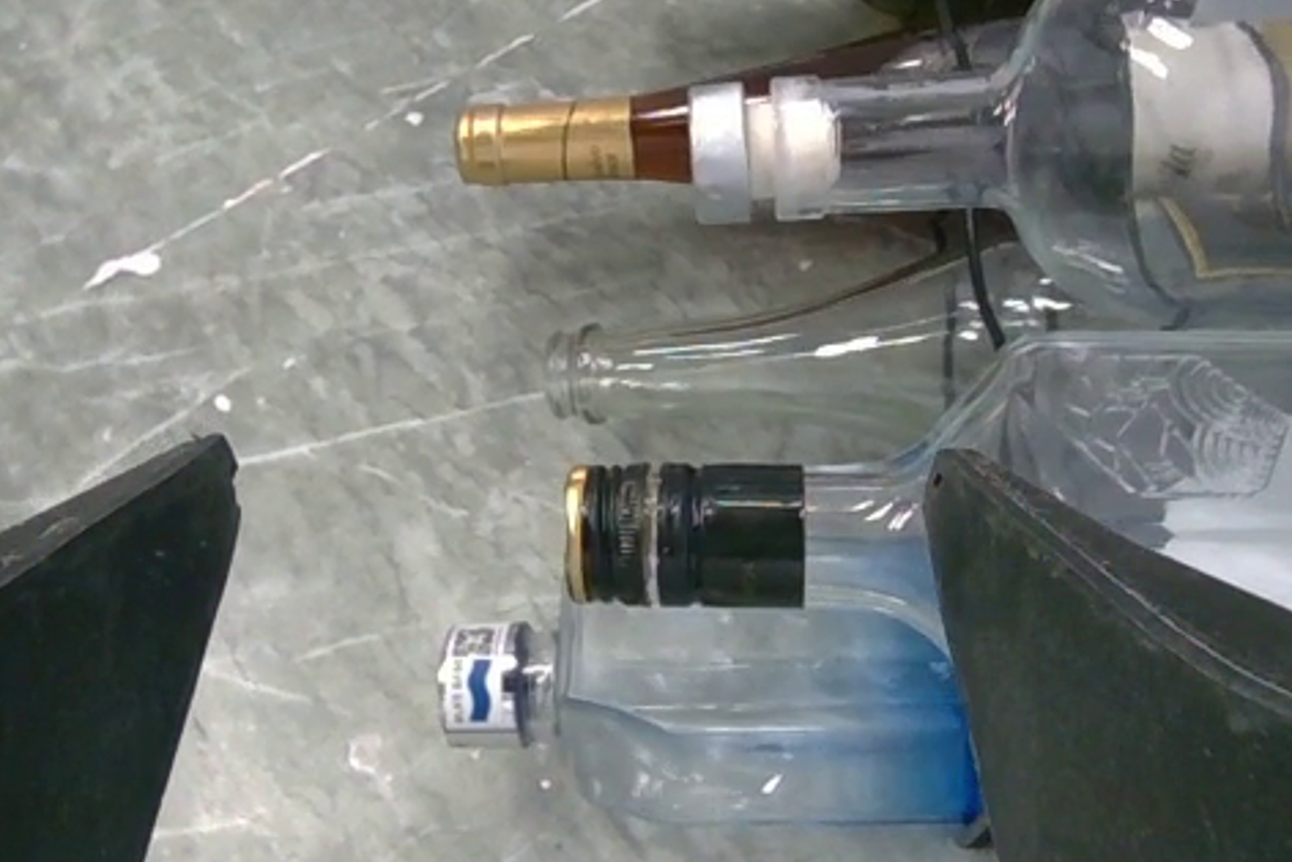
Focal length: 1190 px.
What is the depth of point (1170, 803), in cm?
8.1
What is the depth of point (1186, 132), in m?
0.244
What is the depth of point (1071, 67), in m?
0.260
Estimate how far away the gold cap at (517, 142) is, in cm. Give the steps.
Actual size ≈ 6.1 cm
Opposite edges: (455, 145), (630, 137)
Size in pixels = √((630 - 455)² + (145 - 137)²) = 175 px
Depth = focal length · actual size / size in pixels = 1190 · 6.1 / 175 = 41.5 cm
